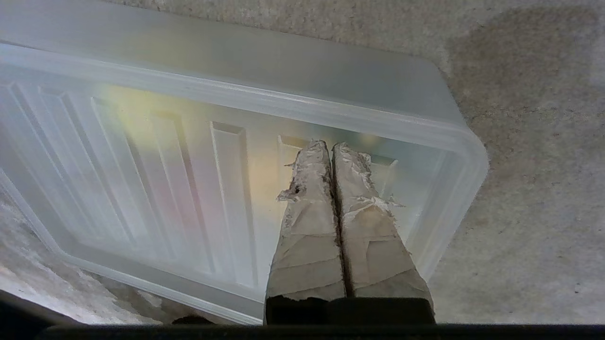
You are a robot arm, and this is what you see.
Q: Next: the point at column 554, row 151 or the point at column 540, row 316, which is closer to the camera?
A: Depth-wise, of the point at column 554, row 151 and the point at column 540, row 316, the nearer is the point at column 554, row 151.
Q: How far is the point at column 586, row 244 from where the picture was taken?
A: The point at column 586, row 244 appears at a camera distance of 0.198 meters.
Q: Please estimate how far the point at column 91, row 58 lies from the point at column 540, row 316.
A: The 3D distance between the point at column 91, row 58 and the point at column 540, row 316 comes to 0.361 meters.
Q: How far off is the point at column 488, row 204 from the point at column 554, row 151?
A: The point at column 488, row 204 lies at a distance from the point at column 554, row 151 of about 0.050 meters.
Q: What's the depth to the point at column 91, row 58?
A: The camera's distance to the point at column 91, row 58 comes out to 0.137 meters.
